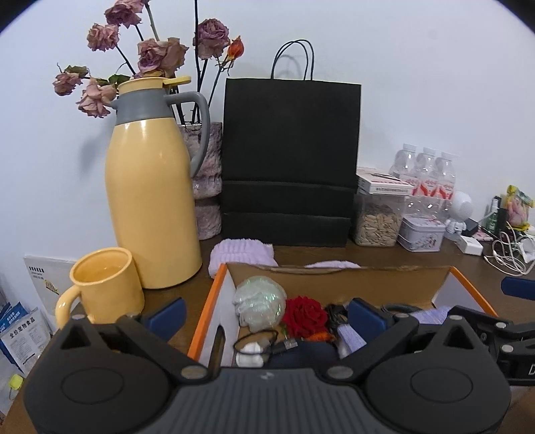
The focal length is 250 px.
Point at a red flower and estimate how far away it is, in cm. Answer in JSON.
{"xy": [305, 318], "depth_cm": 27.1}
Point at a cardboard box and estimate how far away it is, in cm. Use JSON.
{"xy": [422, 286], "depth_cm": 30.4}
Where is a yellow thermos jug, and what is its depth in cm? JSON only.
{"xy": [151, 171], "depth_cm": 29.0}
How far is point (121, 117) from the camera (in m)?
0.269
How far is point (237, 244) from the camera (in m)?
0.371
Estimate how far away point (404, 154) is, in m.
0.500
